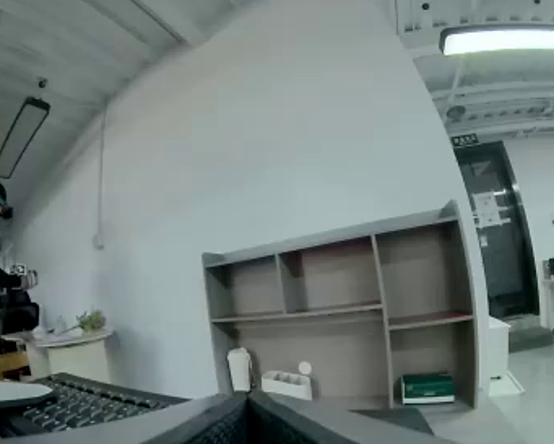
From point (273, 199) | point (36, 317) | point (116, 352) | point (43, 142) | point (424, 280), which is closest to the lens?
point (424, 280)

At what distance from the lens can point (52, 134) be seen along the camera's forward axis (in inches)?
77.67

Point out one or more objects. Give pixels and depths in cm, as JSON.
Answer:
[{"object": "keyboard", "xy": [73, 409], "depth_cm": 13.9}]

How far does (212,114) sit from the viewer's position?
126.8 cm

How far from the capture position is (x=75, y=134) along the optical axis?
206.2cm

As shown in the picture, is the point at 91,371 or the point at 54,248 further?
the point at 54,248

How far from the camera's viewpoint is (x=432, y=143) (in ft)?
2.737

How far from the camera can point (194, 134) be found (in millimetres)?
1290

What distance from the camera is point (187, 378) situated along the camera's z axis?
1.002m

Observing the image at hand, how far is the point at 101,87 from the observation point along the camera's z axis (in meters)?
1.757

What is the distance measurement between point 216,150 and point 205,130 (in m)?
0.160

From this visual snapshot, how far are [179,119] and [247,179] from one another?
0.669 m

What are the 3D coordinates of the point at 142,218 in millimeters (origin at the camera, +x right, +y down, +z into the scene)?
(-790, -41, 1329)

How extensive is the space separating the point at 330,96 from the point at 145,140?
1156 mm

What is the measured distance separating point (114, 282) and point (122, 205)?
0.508 metres

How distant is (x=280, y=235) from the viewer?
38.57 inches

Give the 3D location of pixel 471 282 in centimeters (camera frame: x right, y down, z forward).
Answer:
(54.1, 14.1, 58.0)
